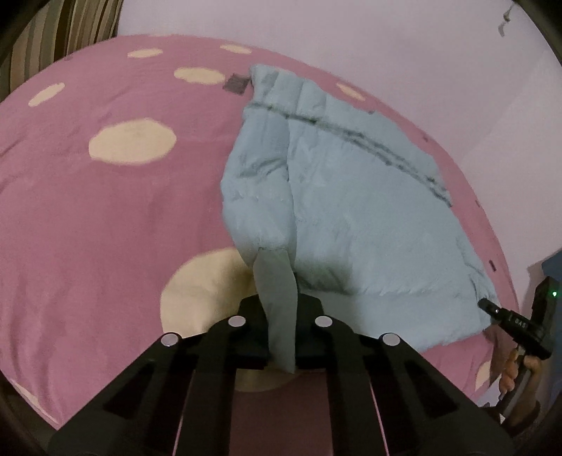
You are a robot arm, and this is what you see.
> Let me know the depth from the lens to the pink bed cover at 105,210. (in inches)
Maybe 5 in.
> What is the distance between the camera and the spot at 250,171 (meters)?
I'd say 0.17 m.
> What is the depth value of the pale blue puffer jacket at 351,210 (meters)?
About 0.19 m from the camera.
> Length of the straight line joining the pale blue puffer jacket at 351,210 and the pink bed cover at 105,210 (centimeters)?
About 21 cm apart.
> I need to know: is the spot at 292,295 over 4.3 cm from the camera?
Yes.
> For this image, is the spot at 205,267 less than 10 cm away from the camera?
No.
